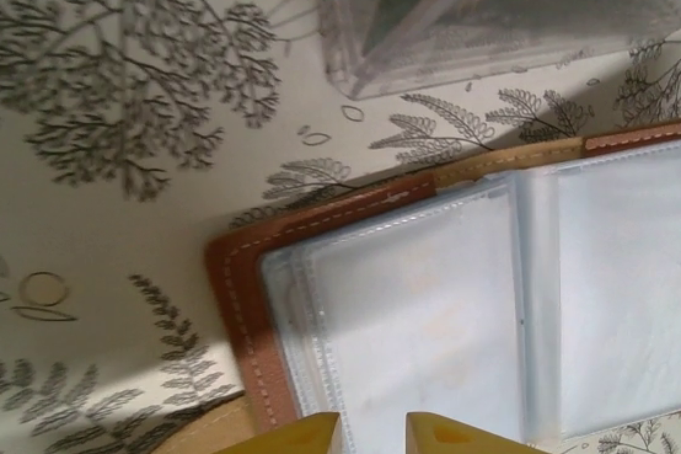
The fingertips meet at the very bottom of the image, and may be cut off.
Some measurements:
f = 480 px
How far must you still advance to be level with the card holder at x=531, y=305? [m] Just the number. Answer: 0.045
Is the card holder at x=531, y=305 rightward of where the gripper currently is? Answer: Yes
